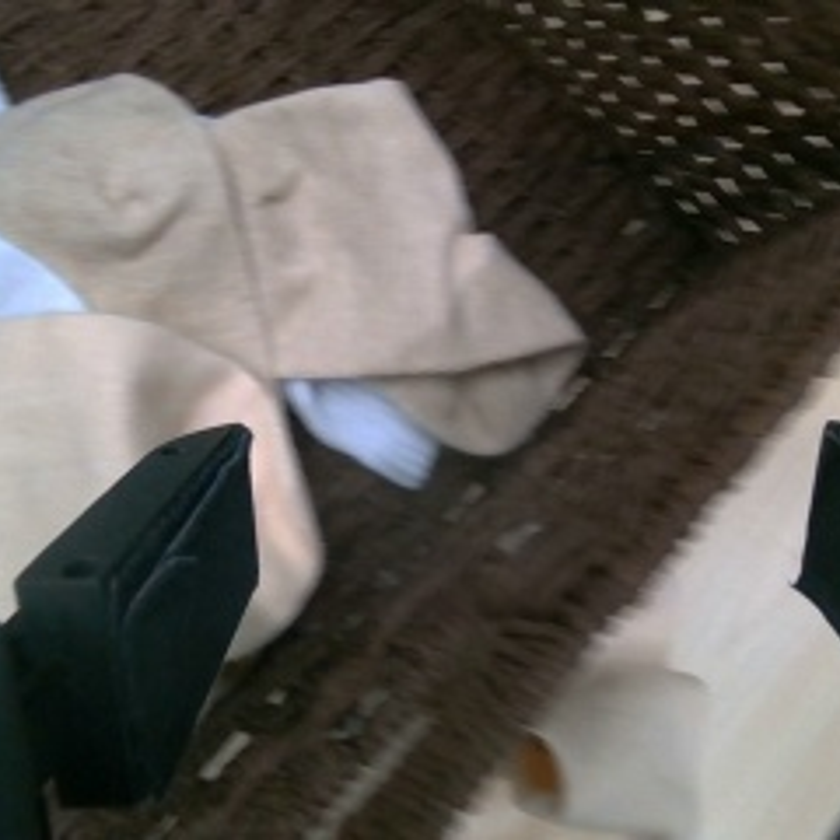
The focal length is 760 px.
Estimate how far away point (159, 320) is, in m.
0.200
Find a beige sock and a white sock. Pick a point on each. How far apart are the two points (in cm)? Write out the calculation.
Beige sock: at (260, 229), depth ≈ 20.6 cm
White sock: at (348, 414), depth ≈ 21.8 cm
Gap in the image plane ≈ 5.5 cm
Depth gap = 21.8 - 20.6 = 1.2 cm
Straight-line distance = √(gap in the image plane² + depth gap²) = √(5.5² + 1.2²) = 5.6 cm
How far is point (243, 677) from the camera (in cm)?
21.1
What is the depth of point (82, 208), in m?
0.188
